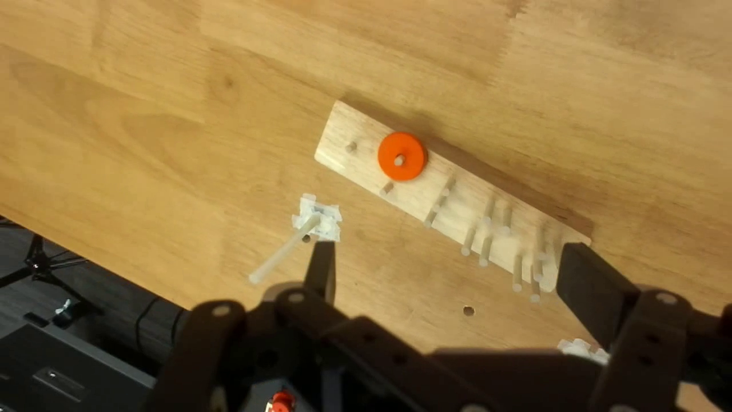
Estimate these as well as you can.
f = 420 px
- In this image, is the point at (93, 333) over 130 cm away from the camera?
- yes
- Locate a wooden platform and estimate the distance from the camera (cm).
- (414, 193), 33.0 cm
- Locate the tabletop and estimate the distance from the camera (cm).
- (200, 143), 39.4 cm
